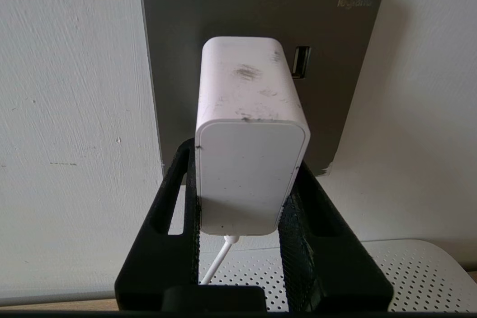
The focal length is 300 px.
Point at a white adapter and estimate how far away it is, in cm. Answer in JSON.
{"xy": [252, 131], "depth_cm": 8.1}
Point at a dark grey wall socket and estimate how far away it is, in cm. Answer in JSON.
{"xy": [318, 22], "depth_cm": 11.4}
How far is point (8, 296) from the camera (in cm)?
23.2
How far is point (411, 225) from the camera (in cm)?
19.6
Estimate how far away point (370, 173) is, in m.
0.17
